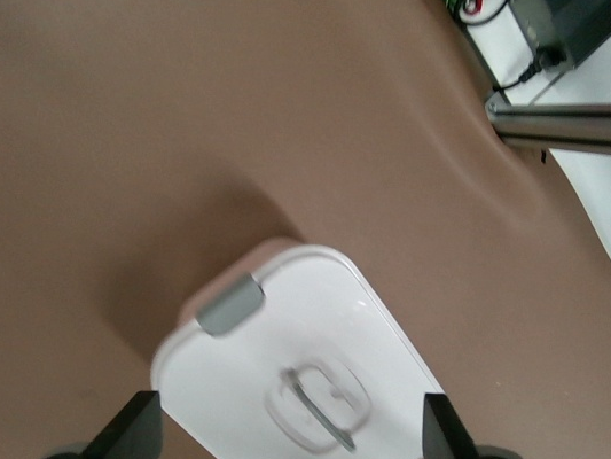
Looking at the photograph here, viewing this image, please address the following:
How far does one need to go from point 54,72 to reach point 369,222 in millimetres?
403

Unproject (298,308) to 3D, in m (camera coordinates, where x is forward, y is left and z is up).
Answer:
(0.437, 0.007, -0.078)

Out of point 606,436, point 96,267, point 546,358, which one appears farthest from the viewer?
point 606,436

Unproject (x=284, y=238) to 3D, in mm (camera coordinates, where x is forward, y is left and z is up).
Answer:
(565, 26, -11)

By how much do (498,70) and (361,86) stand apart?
0.205 meters

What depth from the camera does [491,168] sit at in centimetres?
63.8

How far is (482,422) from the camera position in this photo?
759 mm

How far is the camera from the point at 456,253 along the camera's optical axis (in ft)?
2.155

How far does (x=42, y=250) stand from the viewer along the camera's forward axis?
512 mm

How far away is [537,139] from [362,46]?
0.245 meters

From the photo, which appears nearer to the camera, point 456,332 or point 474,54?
point 474,54

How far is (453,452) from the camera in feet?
0.368

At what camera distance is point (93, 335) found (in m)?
0.550

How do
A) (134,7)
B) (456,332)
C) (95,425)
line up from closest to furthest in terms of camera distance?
(134,7), (95,425), (456,332)

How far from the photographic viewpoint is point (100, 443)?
0.381 ft

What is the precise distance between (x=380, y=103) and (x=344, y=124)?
0.054 meters

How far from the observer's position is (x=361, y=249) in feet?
2.017

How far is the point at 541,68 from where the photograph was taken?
609 mm

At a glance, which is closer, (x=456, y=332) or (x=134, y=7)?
(x=134, y=7)

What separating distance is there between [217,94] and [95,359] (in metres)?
0.360

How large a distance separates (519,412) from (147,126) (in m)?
0.771

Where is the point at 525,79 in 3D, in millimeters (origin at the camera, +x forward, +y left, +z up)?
(616, -307, 209)

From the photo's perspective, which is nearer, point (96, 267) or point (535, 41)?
point (96, 267)
